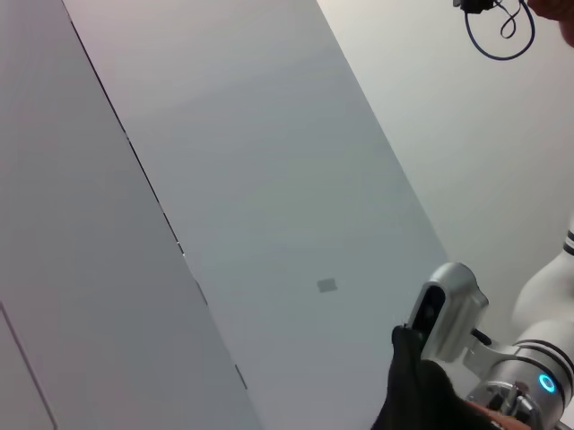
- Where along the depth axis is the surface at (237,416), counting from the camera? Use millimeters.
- Roughly 923 mm from the viewpoint.
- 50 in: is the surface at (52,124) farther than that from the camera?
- no
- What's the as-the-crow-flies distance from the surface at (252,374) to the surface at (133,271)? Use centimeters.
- Somewhere around 30.8 cm.
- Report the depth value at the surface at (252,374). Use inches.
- About 38.8 in from the camera.
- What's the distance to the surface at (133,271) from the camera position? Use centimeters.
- About 82.6 cm.
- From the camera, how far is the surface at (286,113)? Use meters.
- Maybe 1.013 m.
